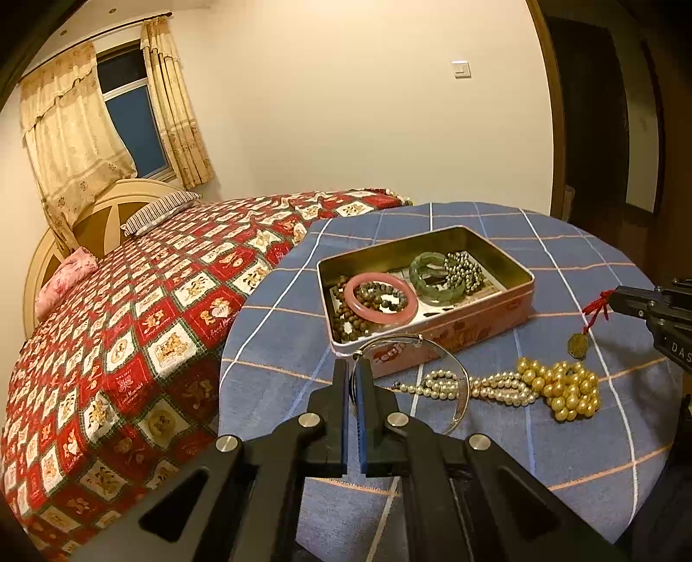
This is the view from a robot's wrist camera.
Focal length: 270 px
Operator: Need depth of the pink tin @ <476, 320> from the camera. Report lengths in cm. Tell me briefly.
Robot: The camera is 21.1 centimetres from the pink tin @ <476, 320>.
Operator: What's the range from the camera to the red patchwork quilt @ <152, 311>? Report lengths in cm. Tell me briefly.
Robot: 40.1 centimetres or so.
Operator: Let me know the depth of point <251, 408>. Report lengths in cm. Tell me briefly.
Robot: Its depth is about 20.6 centimetres.
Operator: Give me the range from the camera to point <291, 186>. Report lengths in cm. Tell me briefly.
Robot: I'd say 213.7 centimetres.
